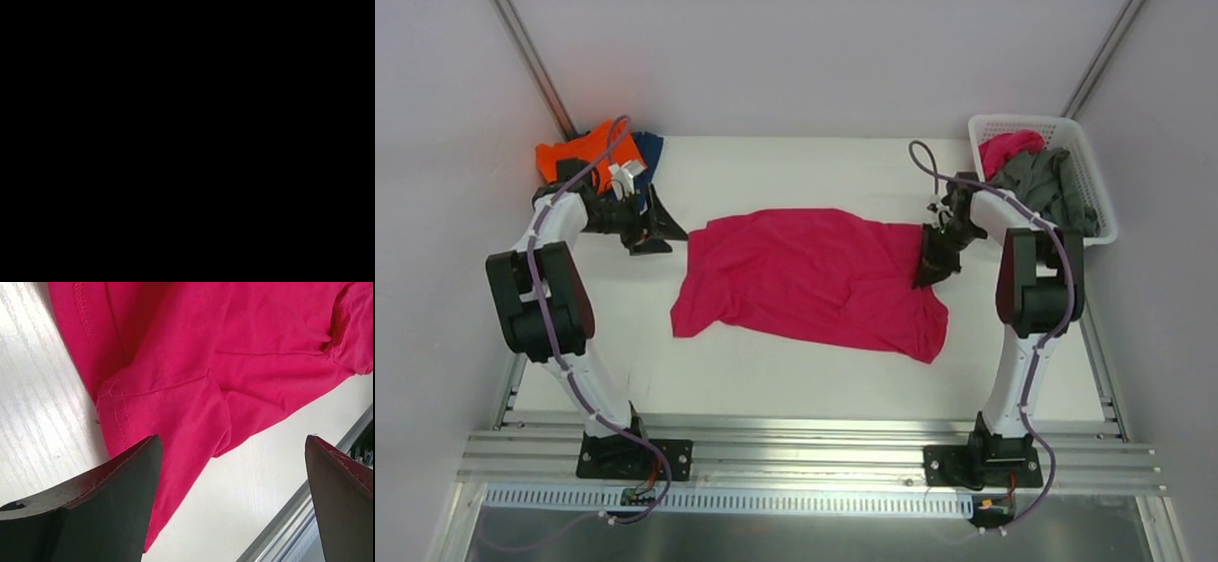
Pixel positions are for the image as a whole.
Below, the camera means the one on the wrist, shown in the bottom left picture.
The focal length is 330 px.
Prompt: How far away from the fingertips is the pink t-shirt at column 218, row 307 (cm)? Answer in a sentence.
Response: The distance from the fingertips to the pink t-shirt at column 218, row 307 is 13.7 centimetres.

